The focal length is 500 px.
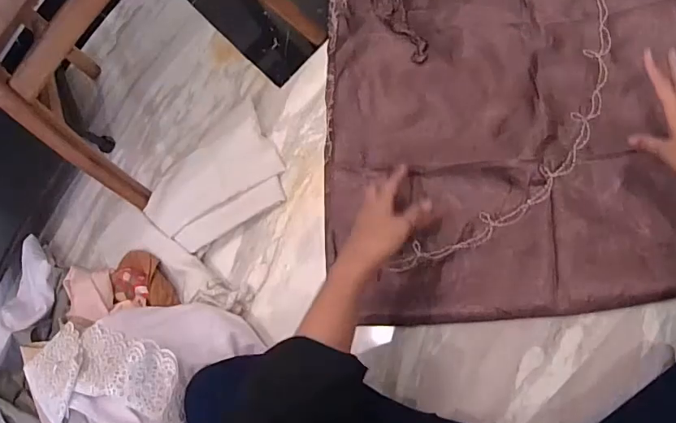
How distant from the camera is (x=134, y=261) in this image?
759 millimetres

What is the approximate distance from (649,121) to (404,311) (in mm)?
403

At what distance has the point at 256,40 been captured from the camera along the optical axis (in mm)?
1233

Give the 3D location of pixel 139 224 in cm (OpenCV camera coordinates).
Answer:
(-33.4, 2.5, 79.0)

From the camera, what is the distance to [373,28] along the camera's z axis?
0.74 meters

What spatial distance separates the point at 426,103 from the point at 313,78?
7.91 inches

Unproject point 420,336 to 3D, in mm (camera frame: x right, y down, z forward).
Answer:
(100, 159, 615)

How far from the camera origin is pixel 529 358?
558mm

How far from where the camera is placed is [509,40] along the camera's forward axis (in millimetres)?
643

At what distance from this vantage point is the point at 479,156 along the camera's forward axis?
62.6cm

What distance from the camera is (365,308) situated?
0.63 metres

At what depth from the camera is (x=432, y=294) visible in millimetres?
611

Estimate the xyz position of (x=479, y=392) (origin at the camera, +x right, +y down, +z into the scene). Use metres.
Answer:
(0.163, 0.226, 0.571)

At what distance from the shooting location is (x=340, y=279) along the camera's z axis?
1.651 ft
